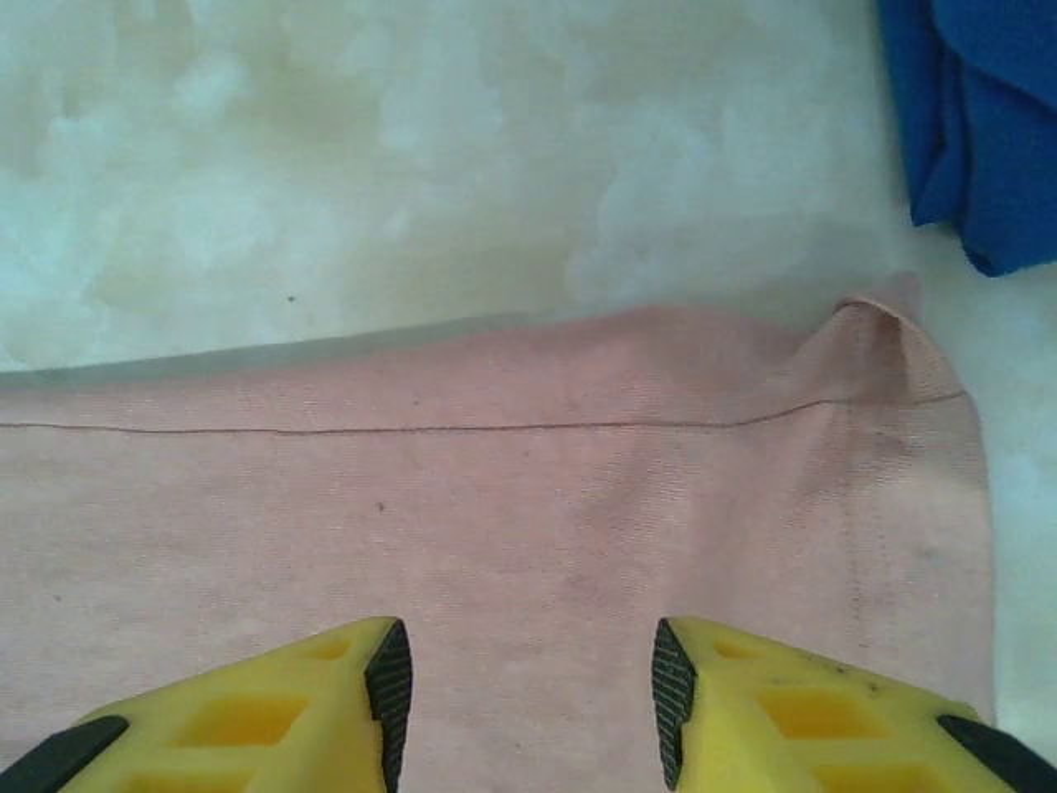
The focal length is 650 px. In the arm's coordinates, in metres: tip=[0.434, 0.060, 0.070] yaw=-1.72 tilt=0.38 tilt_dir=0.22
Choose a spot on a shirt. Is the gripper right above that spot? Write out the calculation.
Shirt: at (494, 512)
Spot straight below the gripper: (567, 529)
Error right in the picture ≈ -0.017 m
Error up in the picture ≈ 0.004 m
Picture right, in the arm's axes = (cos(yaw), sin(yaw)) = (cos(-1.72), sin(-1.72)) = (-0.149, -0.989)
Picture up, in the arm's axes = (-sin(yaw), cos(yaw)) = (0.989, -0.149)
Move = error right * picture right + error up * picture up = -0.017 * (-0.149, -0.989) + 0.004 * (0.989, -0.149) = (0.006, 0.016) m
New position = tip + move = (0.434, 0.060) + (0.006, 0.016) = (0.440, 0.076) m
Distance to move = sqrt(0.006^2 + 0.016^2) = 0.017 m
Lined up (within 0.02 m)? 0.017 < 0.02, so yes
